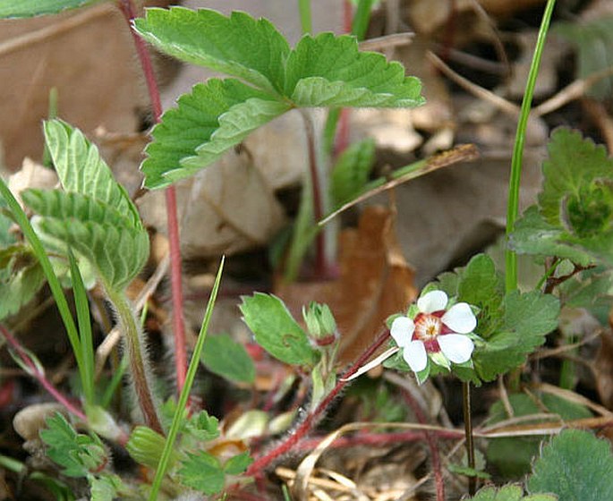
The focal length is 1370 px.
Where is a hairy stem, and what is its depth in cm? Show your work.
Pixel: (135, 359)
Edges: (115, 291), (160, 434)
Size in the image = sqrt((160 - 115)^2 + (434 - 291)^2) = 150 px
True size: about 1.9 cm
Depth = focal length * true size / size in the image = 1370 * 1.9 / 150 = 17.4 cm
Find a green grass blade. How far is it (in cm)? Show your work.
Pixel: (186, 388)
Edges: (152, 499), (224, 258)
Size in the image = sqrt((224 - 152)^2 + (499 - 258)^2) = 252 px
True size: about 3.0 cm
Depth = focal length * true size / size in the image = 1370 * 3.0 / 252 = 16.3 cm
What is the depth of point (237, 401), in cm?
20.6
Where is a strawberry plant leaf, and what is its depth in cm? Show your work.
Pixel: (220, 43)
Edges: (136, 20), (283, 63)
Size in the image = sqrt((283 - 136)^2 + (63 - 20)^2) = 153 px
True size: about 1.8 cm
Depth = focal length * true size / size in the image = 1370 * 1.8 / 153 = 16.1 cm
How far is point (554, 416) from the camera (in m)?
0.18
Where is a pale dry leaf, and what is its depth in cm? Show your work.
Pixel: (220, 208)
Edges: (143, 219), (277, 203)
Size in the image = sqrt((277 - 143)^2 + (219 - 203)^2) = 135 px
True size: about 2.2 cm
Depth = focal length * true size / size in the image = 1370 * 2.2 / 135 = 22.3 cm
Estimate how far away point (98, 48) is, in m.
0.24
